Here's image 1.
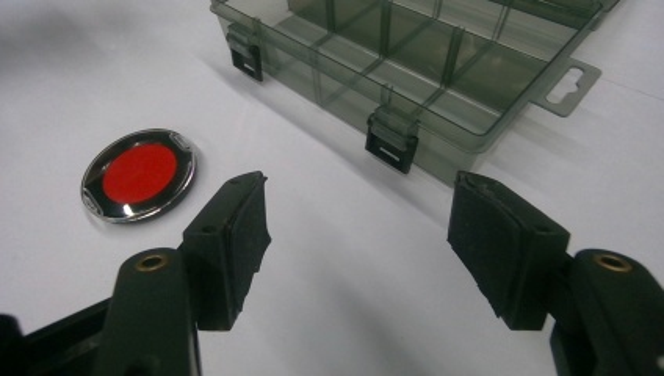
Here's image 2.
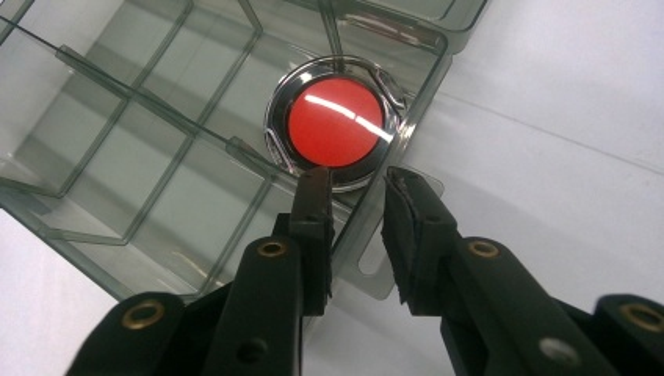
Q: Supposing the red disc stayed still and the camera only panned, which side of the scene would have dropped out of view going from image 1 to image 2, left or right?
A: right
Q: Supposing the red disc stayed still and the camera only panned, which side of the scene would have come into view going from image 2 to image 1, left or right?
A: right
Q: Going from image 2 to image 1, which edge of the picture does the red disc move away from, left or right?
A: right
